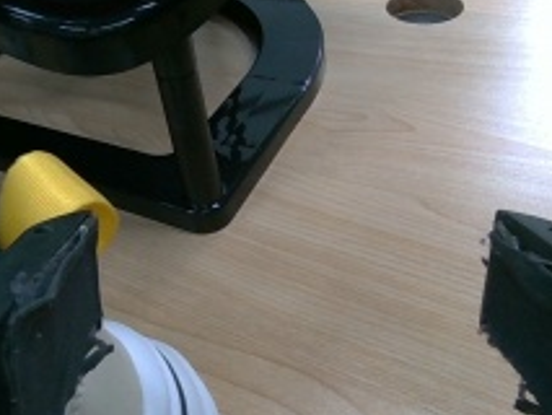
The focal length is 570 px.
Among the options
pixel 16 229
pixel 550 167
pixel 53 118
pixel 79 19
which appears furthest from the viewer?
pixel 53 118

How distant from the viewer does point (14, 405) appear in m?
0.064

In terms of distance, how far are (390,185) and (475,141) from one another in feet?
0.173

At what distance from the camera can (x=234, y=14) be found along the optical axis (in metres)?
0.386

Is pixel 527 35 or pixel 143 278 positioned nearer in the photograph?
pixel 143 278

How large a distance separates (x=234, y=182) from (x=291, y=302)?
0.210 ft

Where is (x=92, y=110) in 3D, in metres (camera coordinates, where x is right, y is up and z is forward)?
(-0.109, 0.057, 0.327)

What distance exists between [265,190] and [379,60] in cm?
12.6

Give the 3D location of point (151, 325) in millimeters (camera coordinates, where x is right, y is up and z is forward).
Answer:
(-49, -46, 219)

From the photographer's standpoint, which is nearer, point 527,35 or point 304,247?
point 304,247

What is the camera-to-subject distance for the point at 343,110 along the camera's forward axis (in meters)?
0.308

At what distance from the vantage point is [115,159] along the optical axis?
275 mm

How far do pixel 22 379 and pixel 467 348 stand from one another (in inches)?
6.79

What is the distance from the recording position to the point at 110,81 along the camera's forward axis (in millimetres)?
346

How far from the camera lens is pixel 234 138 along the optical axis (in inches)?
10.96

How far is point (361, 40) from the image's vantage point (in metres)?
0.359

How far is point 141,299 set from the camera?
0.228m

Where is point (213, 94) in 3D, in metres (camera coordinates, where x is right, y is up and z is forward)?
(-0.037, 0.066, 0.329)

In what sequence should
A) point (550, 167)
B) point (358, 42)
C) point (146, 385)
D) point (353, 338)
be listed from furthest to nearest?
point (358, 42)
point (550, 167)
point (353, 338)
point (146, 385)

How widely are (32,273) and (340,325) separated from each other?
15.6cm

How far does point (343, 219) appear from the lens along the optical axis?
9.91 inches

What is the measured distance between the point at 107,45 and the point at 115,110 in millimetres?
145

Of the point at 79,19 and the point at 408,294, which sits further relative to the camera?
the point at 408,294
